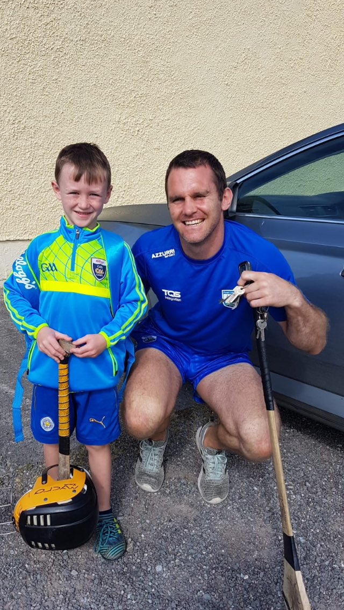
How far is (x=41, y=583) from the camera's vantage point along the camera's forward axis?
5.72 ft

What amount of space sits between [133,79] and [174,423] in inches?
156

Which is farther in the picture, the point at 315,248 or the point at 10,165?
the point at 10,165

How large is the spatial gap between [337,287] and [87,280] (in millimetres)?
1038

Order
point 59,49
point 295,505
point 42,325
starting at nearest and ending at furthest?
point 42,325, point 295,505, point 59,49

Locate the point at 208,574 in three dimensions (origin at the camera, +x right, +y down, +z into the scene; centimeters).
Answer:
(13, 96, 179)

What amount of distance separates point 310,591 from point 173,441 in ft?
3.35

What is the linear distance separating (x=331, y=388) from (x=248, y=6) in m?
5.36

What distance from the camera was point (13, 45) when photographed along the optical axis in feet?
15.2

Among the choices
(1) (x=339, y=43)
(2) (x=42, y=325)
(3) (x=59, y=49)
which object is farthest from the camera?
(1) (x=339, y=43)

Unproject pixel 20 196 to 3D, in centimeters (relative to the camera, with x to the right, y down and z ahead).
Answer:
(-152, -109, 505)

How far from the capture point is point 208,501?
2.15m

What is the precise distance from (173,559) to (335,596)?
569 mm

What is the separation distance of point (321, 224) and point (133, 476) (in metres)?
1.44

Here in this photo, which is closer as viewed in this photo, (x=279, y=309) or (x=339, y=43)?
(x=279, y=309)

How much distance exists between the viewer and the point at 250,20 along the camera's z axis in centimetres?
596

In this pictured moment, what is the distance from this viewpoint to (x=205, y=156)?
214 cm

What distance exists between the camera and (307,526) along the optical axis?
6.63ft

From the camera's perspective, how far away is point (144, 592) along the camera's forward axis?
1.72 m

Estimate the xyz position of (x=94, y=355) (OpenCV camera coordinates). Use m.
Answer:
(-0.27, 0.17, 1.75)

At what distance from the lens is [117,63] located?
204 inches

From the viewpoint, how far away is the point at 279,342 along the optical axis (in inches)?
93.7
